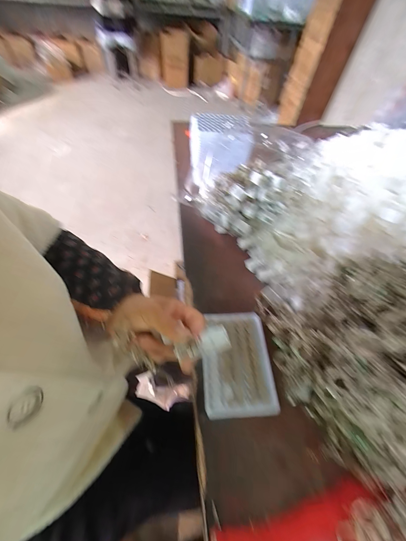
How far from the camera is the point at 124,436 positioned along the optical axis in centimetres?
35.1

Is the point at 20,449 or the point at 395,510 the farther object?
the point at 395,510

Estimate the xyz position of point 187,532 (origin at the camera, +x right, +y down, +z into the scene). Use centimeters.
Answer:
(-3.4, 58.1, 47.6)

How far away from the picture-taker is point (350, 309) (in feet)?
0.87

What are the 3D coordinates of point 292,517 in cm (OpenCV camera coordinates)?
(9.4, 25.9, 22.6)

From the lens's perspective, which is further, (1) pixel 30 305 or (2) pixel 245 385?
(2) pixel 245 385

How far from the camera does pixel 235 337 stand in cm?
32.2

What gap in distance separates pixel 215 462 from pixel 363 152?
716 mm

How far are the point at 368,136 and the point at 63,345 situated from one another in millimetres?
737

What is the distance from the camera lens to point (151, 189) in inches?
66.95

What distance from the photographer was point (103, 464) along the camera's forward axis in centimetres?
32.2

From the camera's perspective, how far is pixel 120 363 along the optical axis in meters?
0.39

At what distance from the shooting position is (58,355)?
20.4cm

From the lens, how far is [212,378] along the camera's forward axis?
0.957 ft

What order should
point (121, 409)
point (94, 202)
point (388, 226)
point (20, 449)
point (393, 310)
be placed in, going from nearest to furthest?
1. point (20, 449)
2. point (393, 310)
3. point (388, 226)
4. point (121, 409)
5. point (94, 202)

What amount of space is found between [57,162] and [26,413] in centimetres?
216.5

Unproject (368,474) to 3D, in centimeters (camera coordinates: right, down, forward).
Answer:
(17.8, 21.9, 23.1)

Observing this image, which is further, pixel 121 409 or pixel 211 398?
pixel 121 409

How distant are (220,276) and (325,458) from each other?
0.954 ft

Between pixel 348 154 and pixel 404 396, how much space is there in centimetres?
59.0

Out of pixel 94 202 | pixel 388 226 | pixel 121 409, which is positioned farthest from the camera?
pixel 94 202

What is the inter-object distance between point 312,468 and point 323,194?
0.43 meters

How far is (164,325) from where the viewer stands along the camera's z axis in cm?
23.3
